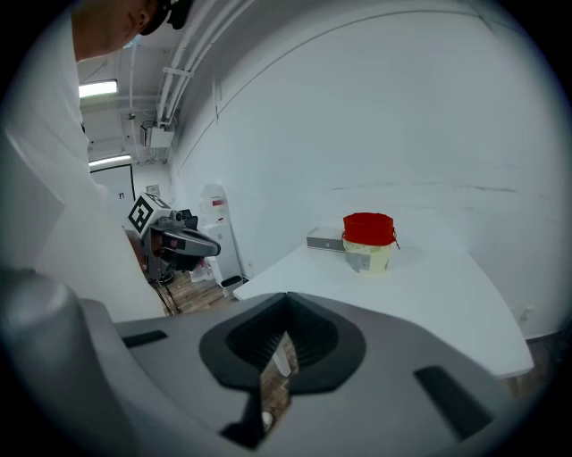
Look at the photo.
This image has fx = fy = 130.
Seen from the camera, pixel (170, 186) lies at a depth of 3.685 m.
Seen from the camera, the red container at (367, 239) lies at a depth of 0.395 m.
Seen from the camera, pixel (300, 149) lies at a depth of 0.737 m.
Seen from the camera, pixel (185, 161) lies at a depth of 2.166 m.
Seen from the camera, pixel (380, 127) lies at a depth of 0.454 m.
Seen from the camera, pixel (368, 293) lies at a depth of 0.340 m.
